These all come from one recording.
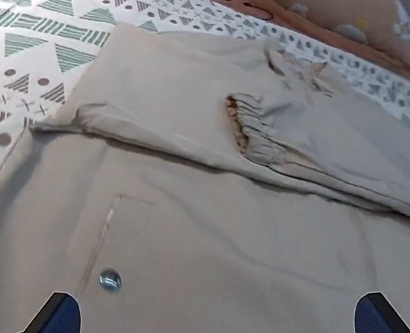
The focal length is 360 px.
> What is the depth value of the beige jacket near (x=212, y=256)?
273 mm
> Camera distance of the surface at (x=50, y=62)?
427 mm
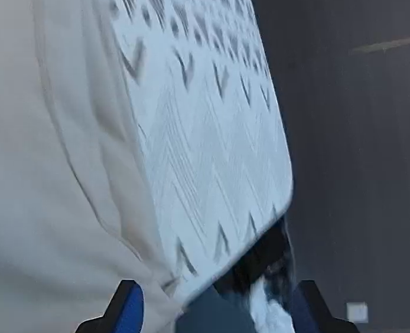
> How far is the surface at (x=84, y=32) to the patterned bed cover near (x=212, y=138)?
167 mm
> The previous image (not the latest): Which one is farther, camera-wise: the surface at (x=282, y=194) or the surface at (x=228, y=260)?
the surface at (x=282, y=194)
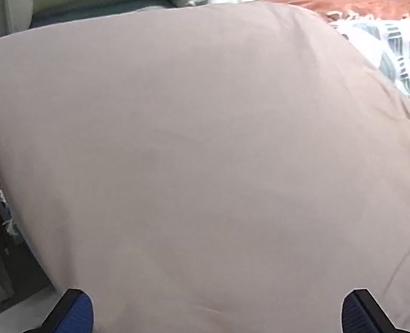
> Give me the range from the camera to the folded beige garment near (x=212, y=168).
185 mm
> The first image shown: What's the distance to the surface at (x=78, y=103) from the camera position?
342 mm
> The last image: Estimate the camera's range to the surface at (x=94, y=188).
161 mm
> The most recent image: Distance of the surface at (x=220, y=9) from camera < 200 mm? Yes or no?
no
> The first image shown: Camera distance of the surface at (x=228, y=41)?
620 mm
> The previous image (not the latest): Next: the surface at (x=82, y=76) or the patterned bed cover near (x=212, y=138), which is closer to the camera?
the surface at (x=82, y=76)
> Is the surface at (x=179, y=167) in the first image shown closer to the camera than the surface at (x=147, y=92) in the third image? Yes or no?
no
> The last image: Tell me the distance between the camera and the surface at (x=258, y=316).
138 mm
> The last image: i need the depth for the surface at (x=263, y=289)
147 mm
